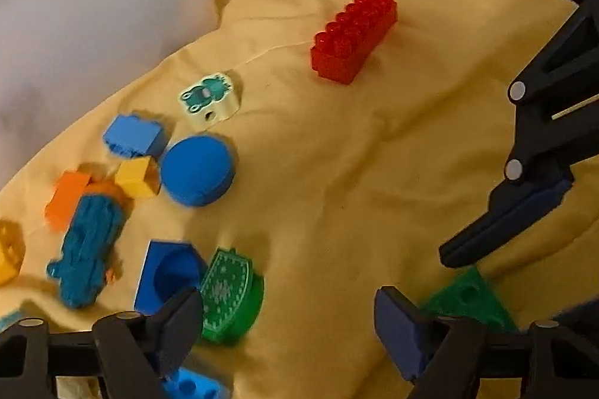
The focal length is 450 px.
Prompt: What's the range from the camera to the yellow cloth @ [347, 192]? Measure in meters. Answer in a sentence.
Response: Looking through the camera, the yellow cloth @ [347, 192] is about 0.206 m away.

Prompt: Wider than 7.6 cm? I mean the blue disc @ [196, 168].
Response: Nope

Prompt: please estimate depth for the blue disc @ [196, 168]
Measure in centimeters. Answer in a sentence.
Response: Relative to the camera, the blue disc @ [196, 168] sits at a depth of 21.8 cm.

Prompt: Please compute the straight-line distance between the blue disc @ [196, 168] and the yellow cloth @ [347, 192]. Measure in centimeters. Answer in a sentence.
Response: The 3D distance between the blue disc @ [196, 168] and the yellow cloth @ [347, 192] comes to 7.5 cm.

